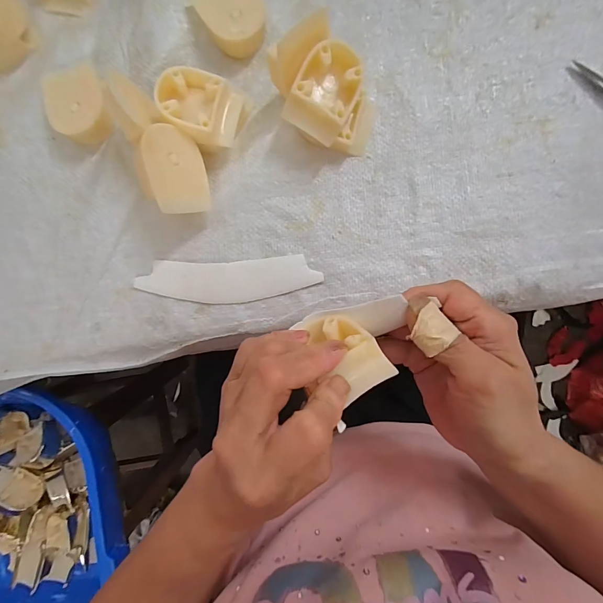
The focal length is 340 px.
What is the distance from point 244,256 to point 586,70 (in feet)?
1.050

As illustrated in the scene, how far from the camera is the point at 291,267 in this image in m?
0.285

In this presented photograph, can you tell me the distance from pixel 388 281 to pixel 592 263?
0.166 meters

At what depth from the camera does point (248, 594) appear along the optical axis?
0.191 m

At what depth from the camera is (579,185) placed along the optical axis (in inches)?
10.89

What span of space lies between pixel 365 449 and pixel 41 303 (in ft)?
1.010

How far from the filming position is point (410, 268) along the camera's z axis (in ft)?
0.929

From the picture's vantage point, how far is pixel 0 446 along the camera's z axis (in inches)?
18.14

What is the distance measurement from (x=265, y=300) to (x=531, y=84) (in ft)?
0.942

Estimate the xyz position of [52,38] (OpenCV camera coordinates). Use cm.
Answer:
(-22.3, -23.5, 30.0)

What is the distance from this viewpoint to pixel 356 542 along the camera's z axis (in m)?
0.217

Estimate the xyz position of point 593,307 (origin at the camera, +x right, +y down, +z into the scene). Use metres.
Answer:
(0.823, 0.017, 0.944)

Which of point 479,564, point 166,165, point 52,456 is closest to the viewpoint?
point 479,564

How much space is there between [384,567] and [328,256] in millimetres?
214

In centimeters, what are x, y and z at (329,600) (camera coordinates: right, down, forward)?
(1.5, 15.7, 17.6)

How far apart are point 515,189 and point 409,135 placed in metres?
0.099

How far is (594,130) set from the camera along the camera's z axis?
27.6 centimetres

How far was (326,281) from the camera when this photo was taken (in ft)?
0.938

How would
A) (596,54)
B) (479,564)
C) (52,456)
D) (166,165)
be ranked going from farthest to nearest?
1. (52,456)
2. (596,54)
3. (166,165)
4. (479,564)

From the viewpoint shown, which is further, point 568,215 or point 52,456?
point 52,456

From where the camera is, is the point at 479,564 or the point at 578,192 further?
the point at 578,192

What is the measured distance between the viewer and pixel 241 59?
0.290 meters
